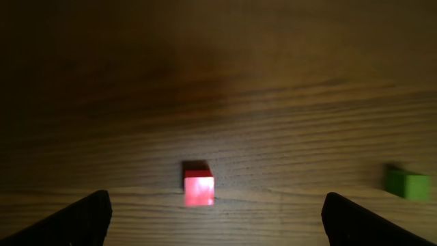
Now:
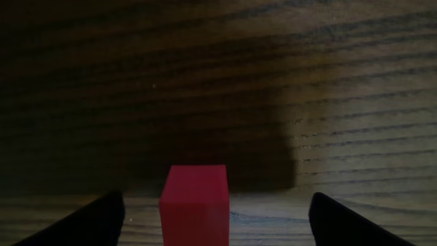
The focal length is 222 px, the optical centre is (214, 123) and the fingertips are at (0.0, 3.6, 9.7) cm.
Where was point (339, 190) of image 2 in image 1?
[263, 183]
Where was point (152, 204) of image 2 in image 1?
[173, 192]
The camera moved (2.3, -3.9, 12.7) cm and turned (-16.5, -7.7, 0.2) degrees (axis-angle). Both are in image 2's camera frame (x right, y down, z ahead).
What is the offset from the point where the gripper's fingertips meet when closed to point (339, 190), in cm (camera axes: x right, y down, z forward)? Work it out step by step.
Match in image 1: (263, 183)
Lens distortion: small
Without the rotation = (263, 183) rotated by (16.5, 7.7, -0.2) degrees = (293, 118)
Disparity in y = 118 − 190 = -72 px
Pixels from centre = 118 − 123 = -5 px
Depth = (focal length × move down − pixels from centre × move ahead) / disparity = (222 × (-3.9) − (-5) × 12.7) / (-72) = (-865.8 − (-63.5)) / (-72) = -802.3 / (-72) = 11.1 cm
Right of the camera = (x − centre x) × depth / focal length = (339 − 214) × 11.1 / 222 = 6.2 cm
Down from the camera = (y − centre y) × depth / focal length = (190 − 123) × 11.1 / 222 = 3.3 cm
From the fingertips = (right, down, depth) − fingertips = (6.2, 3.3, 11.1) − (0.0, 3.6, 9.7) = (6.2, -0.3, 1.4) cm
Between the fingers? no
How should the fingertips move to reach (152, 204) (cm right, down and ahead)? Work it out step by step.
Match in image 1: (173, 192)
Lens distortion: small
Without the rotation = (173, 192) rotated by (16.5, 7.7, -0.2) degrees = (205, 125)
Disparity in y = 125 − 204 = -79 px
Pixels from centre = 125 − 123 = 2 px
Depth = (focal length × move down − pixels from centre × move ahead) / disparity = (222 × (-3.9) − 2 × 12.7) / (-79) = (-865.8 − 25.4) / (-79) = -891.2 / (-79) = 11.3 cm
Right of the camera = (x − centre x) × depth / focal length = (152 − 214) × 11.3 / 222 = -3.2 cm
Down from the camera = (y − centre y) × depth / focal length = (204 − 123) × 11.3 / 222 = 4.1 cm
From the fingertips = (right, down, depth) − fingertips = (-3.2, 4.1, 11.3) − (0.0, 3.6, 9.7) = (-3.2, 0.5, 1.6) cm
Between the fingers? maybe
